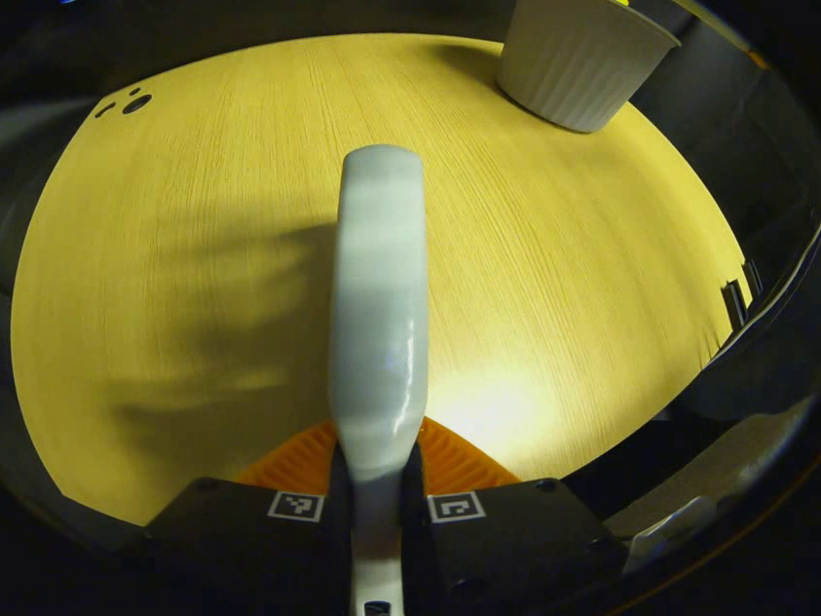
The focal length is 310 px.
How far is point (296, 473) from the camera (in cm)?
8.1
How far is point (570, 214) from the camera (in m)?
0.202
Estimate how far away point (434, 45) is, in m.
0.293
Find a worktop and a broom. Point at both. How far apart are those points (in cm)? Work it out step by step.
Worktop: pixel (218, 240), depth ≈ 17.6 cm
Broom: pixel (379, 309), depth ≈ 9.6 cm
Gap across the image ≈ 10.4 cm
Depth gap = 17.6 - 9.6 = 8.0 cm
Total distance = √(gap across the image² + depth gap²) = √(10.4² + 8.0²) = 13.1 cm
